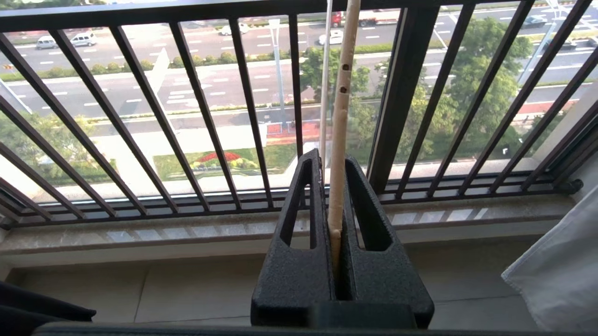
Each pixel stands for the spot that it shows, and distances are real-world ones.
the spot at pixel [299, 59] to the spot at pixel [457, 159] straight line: 74.8 cm
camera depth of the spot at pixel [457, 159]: 115.3 cm
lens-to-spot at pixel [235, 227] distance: 127.0 cm
